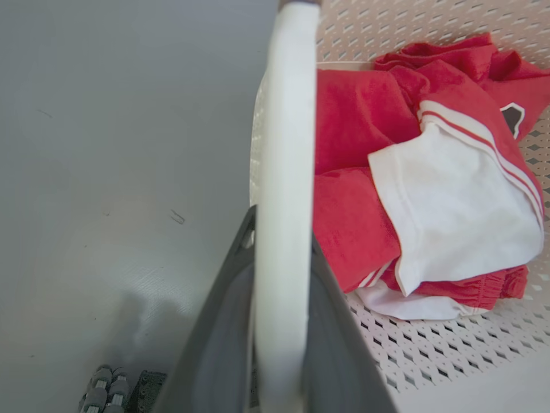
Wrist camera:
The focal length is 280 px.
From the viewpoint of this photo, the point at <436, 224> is 0.151 m away.
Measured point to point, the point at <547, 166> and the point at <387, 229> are 0.144 m apart.
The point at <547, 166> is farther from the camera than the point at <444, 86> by 0.050 m.
